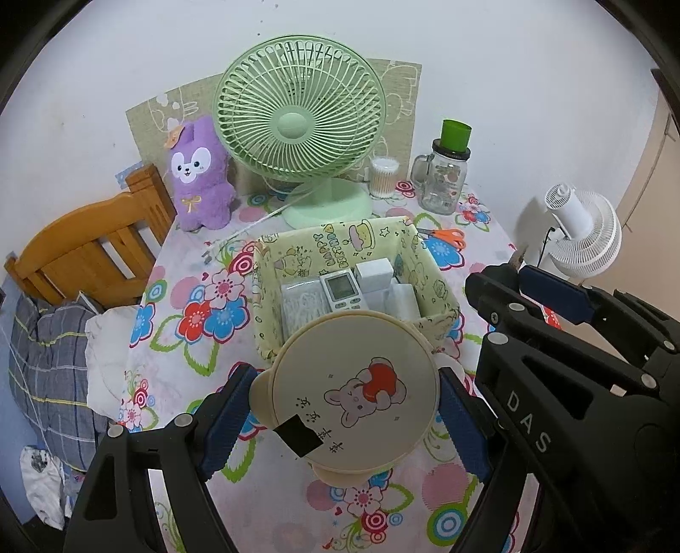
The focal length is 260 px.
<question>If I drew a straight line from the round cream box @ (x=356, y=396) to the white remote @ (x=342, y=291), how long would it be?</question>
<answer>23.9 cm.</answer>
<question>Who is nearer to the camera, the green desk fan @ (x=297, y=123) or the green cup @ (x=456, y=135)?</question>
<answer>The green desk fan.</answer>
<question>what is distance of the round cream box @ (x=356, y=396) to the camera</question>
<answer>10.2 cm.</answer>
<question>From the camera's point of view, which is nearer: the white remote @ (x=342, y=291) or pixel (x=331, y=380)?</question>
<answer>Pixel (x=331, y=380).</answer>
<question>Can you measure pixel (x=346, y=517) to the green desk fan @ (x=297, y=123)?</question>
<answer>43.3 cm.</answer>
<question>So is the yellow fabric basket @ (x=438, y=272) further from the camera than 43 cm, would you say? Write 1 for yes and 0 for no.</question>
<answer>0</answer>
<question>Tell me if pixel (x=310, y=313) is farther away than pixel (x=215, y=145). Write 1 for yes and 0 for no.</question>
<answer>0</answer>
